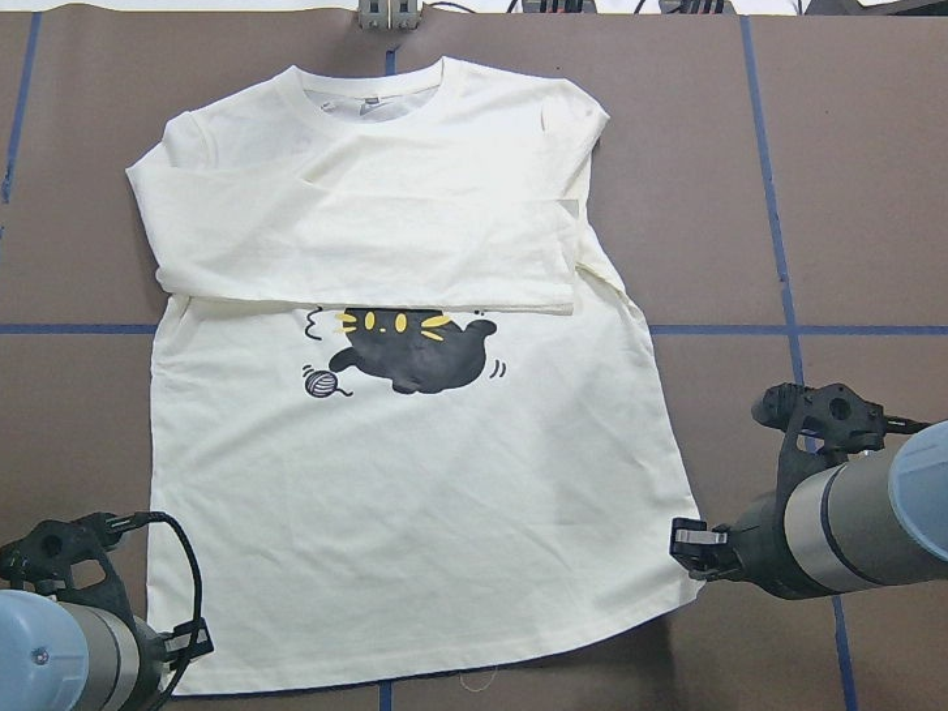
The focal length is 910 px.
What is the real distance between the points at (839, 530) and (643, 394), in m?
0.379
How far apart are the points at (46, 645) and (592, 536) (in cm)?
51.1
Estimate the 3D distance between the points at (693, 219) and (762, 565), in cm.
47.6
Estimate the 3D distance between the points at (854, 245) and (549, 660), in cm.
53.7
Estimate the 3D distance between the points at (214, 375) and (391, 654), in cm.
31.6
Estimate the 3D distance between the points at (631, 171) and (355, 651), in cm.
57.8
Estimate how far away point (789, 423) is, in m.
0.590
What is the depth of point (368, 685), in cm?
78.0
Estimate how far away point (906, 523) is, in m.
0.457
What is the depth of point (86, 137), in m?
0.973
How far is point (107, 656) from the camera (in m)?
0.520
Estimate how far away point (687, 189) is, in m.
0.967
